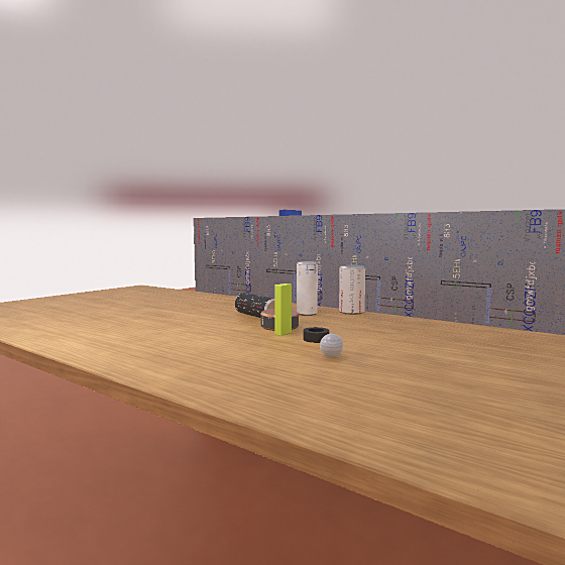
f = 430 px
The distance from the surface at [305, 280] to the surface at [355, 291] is 13.2cm.
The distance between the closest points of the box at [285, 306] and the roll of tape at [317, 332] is 4.4cm.
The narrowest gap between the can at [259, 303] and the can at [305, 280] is 6.2cm.
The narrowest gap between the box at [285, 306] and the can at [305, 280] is 17.5cm.
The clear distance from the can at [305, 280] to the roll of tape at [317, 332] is 20.4cm.
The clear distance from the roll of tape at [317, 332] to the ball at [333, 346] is 7.3cm.
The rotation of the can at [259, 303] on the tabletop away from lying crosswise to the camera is 50°.
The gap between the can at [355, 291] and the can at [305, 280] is 6.0cm.
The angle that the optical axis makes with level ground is 7°.
